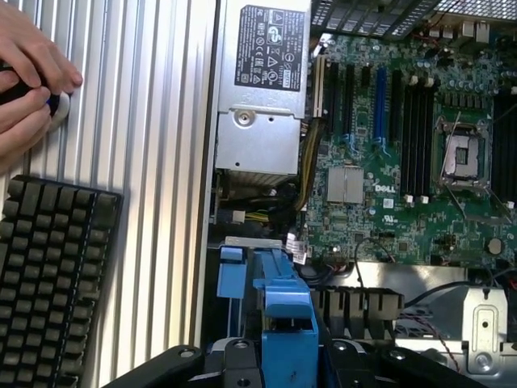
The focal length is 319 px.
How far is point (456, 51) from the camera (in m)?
0.406
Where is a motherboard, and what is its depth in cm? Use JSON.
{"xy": [404, 146], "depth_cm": 39.5}
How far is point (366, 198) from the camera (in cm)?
39.1
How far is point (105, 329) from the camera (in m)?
0.384
